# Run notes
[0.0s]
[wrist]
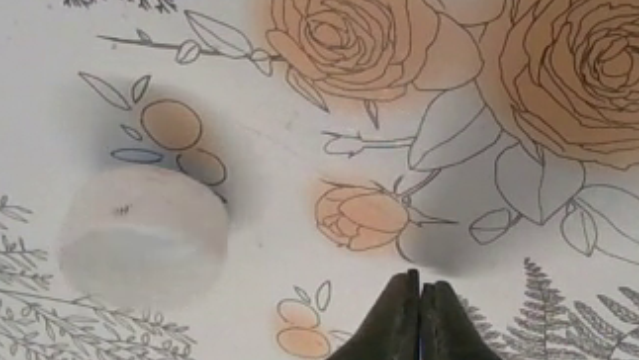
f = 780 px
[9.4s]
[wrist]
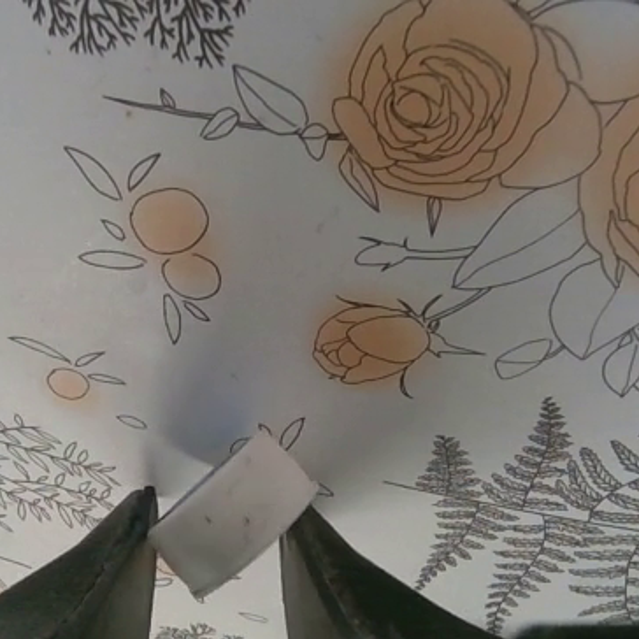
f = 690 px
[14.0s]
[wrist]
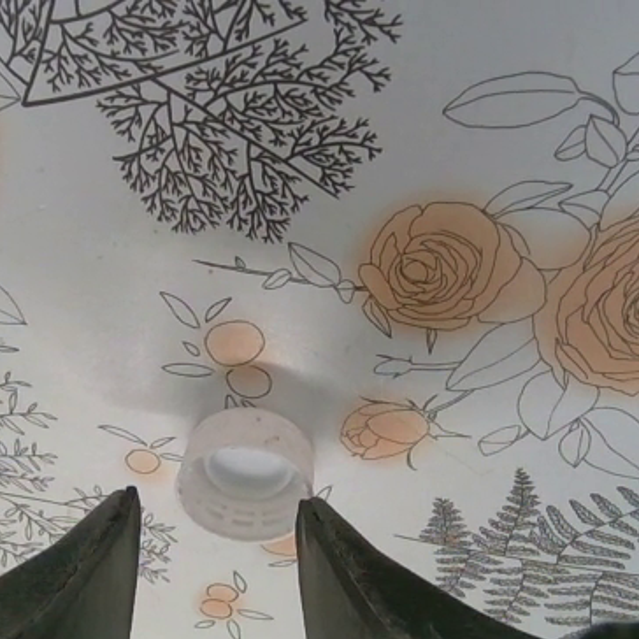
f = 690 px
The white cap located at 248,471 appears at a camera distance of 15.7 centimeters.
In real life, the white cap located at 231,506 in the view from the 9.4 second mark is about 3.0 centimeters long.
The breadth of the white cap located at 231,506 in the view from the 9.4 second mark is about 1.8 centimeters.
